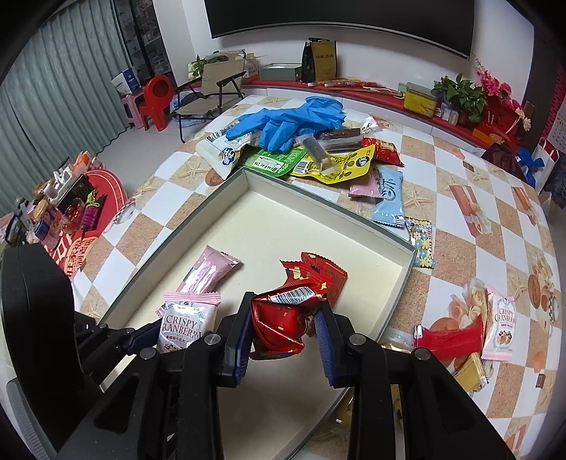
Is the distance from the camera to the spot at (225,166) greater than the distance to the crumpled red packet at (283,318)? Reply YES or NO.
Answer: YES
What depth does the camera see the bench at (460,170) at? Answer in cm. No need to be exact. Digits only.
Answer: 26
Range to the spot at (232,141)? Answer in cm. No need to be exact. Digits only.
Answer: 28
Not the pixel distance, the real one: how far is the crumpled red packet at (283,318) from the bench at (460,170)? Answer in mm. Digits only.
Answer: 370
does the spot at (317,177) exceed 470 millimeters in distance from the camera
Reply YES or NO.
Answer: NO
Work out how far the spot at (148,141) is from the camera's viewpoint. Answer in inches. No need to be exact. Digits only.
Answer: 63
